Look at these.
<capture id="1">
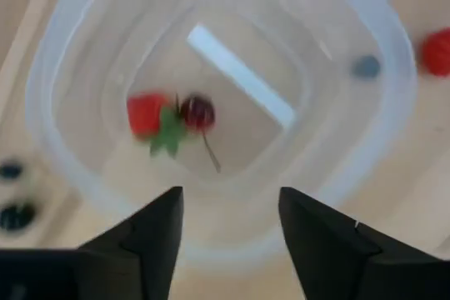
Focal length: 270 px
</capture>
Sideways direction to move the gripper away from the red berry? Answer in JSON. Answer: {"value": "left"}
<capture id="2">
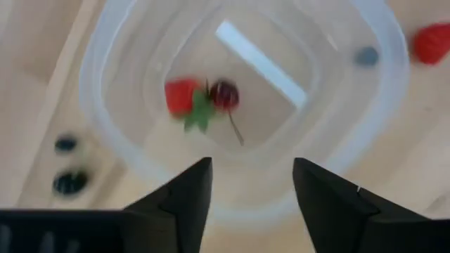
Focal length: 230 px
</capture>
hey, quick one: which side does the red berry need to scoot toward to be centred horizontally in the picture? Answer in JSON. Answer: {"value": "left"}
